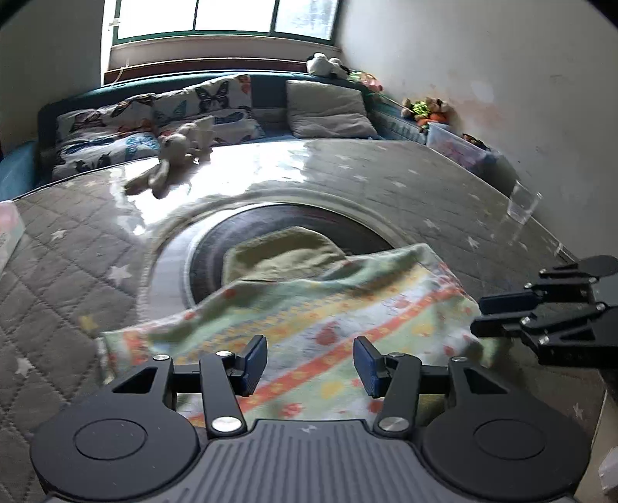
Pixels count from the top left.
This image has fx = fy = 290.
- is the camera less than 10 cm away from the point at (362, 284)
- no
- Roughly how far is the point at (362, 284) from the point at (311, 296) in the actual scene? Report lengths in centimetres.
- 4.9 cm
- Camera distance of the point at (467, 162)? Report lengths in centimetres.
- 137.5 cm
